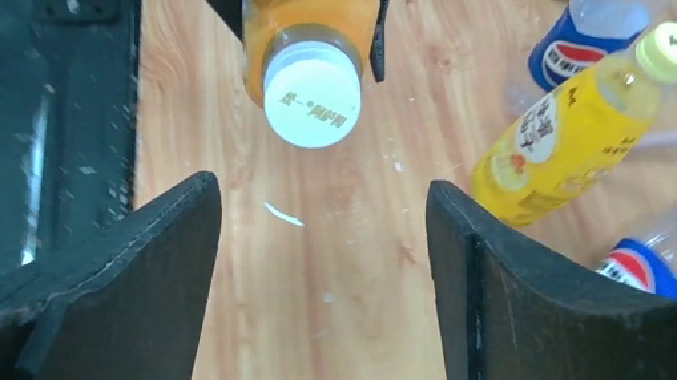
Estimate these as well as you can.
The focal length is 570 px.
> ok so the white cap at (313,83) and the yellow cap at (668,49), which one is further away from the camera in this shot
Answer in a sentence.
Checking the white cap at (313,83) against the yellow cap at (668,49), the farther from the camera turns out to be the yellow cap.
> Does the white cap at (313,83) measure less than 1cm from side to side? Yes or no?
no
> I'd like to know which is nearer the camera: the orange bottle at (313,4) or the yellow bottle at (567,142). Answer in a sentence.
The orange bottle at (313,4) and the yellow bottle at (567,142) differ in depth, and the closer of them is the orange bottle.
